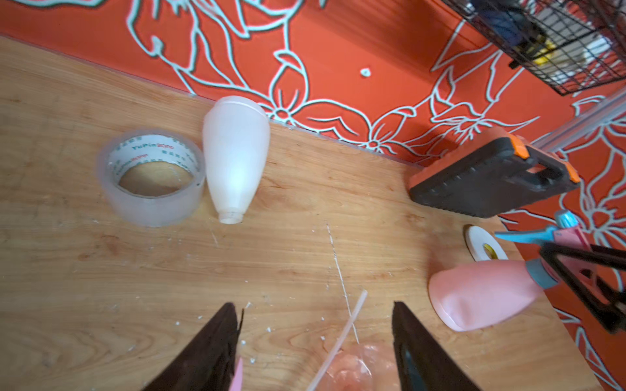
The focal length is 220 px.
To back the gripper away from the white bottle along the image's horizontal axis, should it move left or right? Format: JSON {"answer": "right"}
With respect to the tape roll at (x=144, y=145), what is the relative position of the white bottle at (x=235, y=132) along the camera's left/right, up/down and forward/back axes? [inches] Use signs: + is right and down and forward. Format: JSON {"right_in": 4.0, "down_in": -0.7, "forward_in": 0.4}
